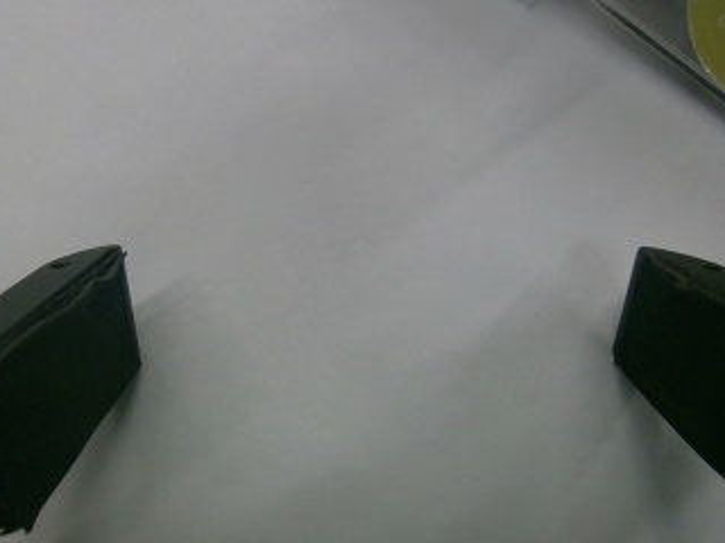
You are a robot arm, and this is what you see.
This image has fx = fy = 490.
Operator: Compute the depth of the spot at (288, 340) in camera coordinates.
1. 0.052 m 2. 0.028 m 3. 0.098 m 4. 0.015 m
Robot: 3
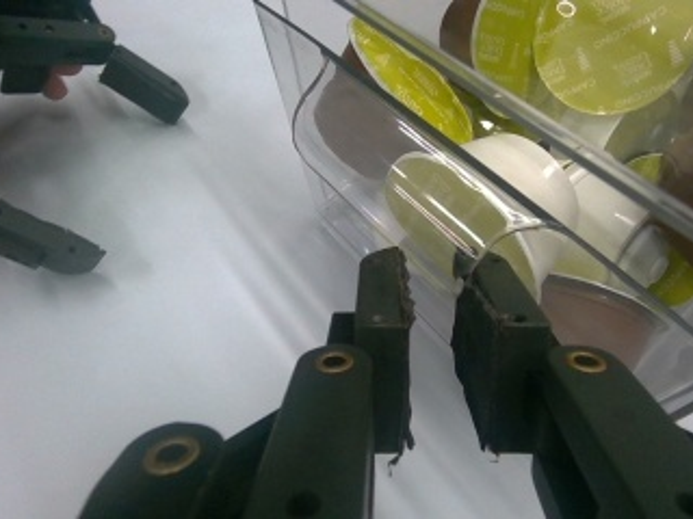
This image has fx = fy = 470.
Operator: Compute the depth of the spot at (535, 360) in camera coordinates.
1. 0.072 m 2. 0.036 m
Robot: 1
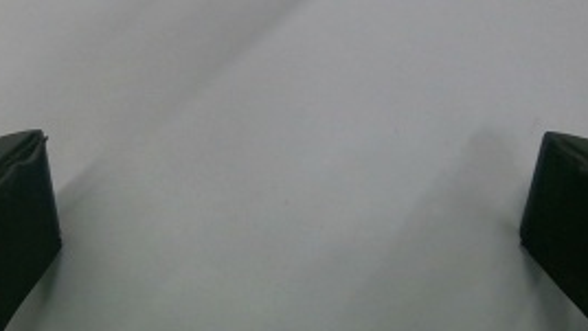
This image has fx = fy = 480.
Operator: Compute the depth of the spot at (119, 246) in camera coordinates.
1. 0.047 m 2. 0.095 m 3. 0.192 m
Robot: 2
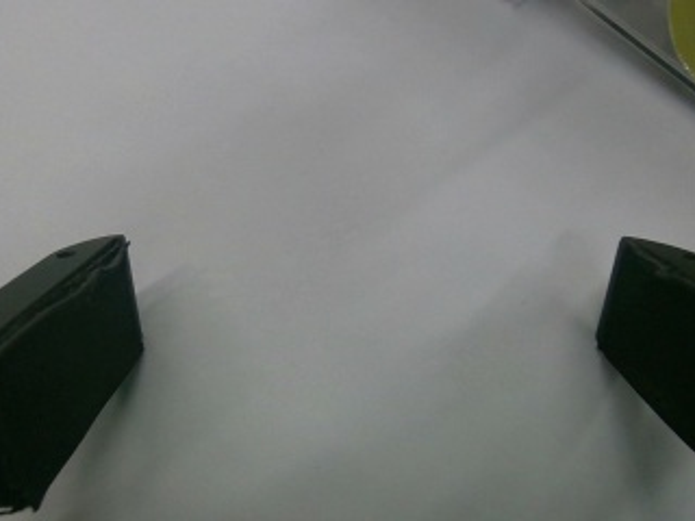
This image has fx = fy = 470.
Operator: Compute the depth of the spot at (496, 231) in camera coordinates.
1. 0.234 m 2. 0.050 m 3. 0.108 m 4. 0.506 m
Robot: 3
